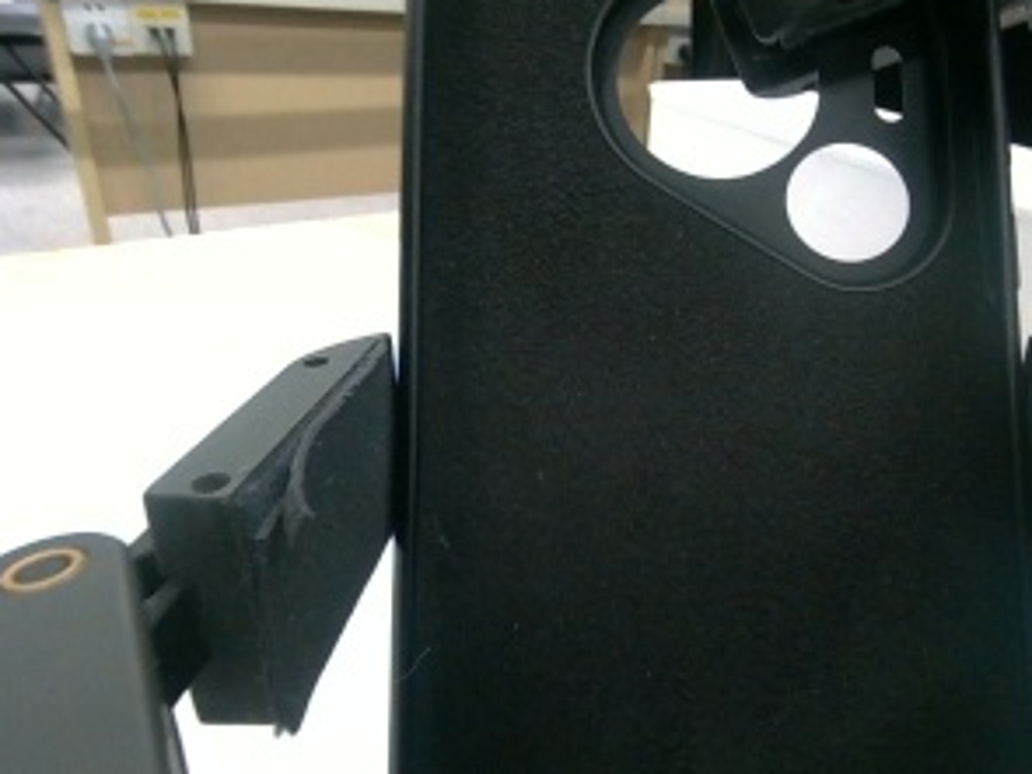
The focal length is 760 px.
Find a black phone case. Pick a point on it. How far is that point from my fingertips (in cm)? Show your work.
Where the fingertips would meet: at (693, 381), depth ≈ 11.2 cm
Black phone case: at (715, 597), depth ≈ 8.8 cm
Ahead = object depth - fingertip depth = 8.8 - 11.2 = -2.4 cm
Right of the fingertips ≈ 0.1 cm
Down from the fingertips ≈ 2.5 cm
Total distance = √(ahead² + right² + down²) = √((-2.4)² + 0.1² + 2.5²) = 3.5 cm
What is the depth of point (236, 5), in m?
1.230
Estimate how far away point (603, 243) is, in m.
0.093
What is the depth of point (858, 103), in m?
0.102
